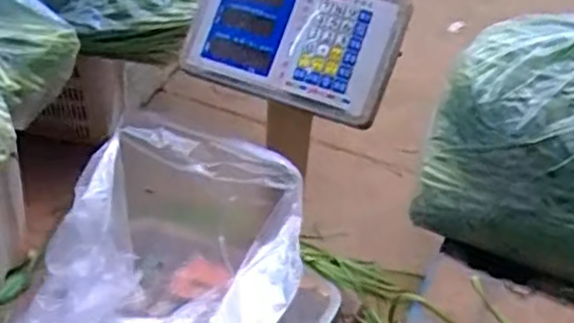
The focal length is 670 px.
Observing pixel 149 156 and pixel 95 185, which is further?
pixel 149 156

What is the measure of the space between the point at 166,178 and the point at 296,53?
0.19m

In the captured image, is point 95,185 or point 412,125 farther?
point 412,125

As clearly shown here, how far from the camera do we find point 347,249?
1.22 metres

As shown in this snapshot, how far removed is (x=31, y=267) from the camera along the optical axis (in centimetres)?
113.4

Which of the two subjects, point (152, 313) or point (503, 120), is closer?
point (152, 313)

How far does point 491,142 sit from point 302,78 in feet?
0.97

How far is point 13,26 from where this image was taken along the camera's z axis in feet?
2.72

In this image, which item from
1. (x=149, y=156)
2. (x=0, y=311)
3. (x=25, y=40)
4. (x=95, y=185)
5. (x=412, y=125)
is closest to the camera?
(x=95, y=185)

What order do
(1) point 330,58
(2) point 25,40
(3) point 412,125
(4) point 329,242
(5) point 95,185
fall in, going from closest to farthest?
(5) point 95,185 < (1) point 330,58 < (2) point 25,40 < (4) point 329,242 < (3) point 412,125

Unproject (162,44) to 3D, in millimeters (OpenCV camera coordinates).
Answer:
(-210, -197, 1136)

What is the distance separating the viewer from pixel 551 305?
0.89 meters

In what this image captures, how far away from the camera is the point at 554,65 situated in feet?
2.81

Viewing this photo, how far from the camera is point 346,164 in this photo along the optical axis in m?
1.48

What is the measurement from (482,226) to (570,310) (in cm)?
15.7

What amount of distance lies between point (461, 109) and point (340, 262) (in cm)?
36.5

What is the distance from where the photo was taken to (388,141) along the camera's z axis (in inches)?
58.72

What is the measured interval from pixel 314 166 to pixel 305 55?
2.488ft

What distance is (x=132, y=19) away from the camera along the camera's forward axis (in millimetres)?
1072

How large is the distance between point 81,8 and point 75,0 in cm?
2.1

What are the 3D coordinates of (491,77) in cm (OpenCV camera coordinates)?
(27.1, -11.2, 88.0)

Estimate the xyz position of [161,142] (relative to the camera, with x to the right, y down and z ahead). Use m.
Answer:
(-0.122, -0.018, 0.652)

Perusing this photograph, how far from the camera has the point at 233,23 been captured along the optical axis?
789mm
